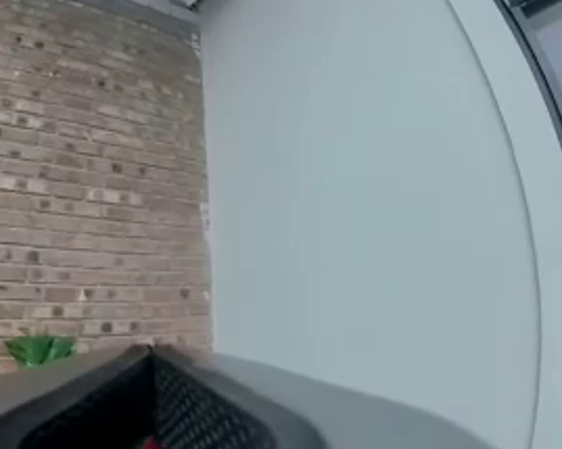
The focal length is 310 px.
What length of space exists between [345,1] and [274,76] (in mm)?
361

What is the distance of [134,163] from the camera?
111.3 centimetres

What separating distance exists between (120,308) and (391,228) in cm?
87.9

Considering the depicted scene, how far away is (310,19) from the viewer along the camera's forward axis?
103.0 cm

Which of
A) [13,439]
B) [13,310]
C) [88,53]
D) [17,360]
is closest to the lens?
[13,439]

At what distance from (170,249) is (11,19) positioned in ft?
3.84

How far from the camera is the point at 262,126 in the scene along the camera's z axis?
117.1 centimetres

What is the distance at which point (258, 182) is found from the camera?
3.846 ft

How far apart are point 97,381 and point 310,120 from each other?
1.04 m

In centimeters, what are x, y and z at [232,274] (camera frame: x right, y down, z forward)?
(-17.6, 19.4, 122.0)

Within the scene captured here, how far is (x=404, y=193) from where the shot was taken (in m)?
0.82

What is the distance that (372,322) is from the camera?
2.786ft

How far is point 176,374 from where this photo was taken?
0.09m

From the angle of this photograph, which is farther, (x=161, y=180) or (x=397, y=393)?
(x=161, y=180)

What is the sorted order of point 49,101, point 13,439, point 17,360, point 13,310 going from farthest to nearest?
point 49,101
point 13,310
point 17,360
point 13,439

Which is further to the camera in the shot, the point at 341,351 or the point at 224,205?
the point at 224,205

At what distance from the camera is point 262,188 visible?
115.2 centimetres

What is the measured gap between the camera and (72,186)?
90.9 cm

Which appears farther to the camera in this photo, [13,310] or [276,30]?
[276,30]

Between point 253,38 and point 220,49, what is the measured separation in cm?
24.7

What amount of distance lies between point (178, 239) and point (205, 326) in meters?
0.38

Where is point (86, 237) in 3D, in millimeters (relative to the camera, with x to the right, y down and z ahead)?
(-645, 56, 929)

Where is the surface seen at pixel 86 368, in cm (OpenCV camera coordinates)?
(-5.3, 4.5, 7.8)
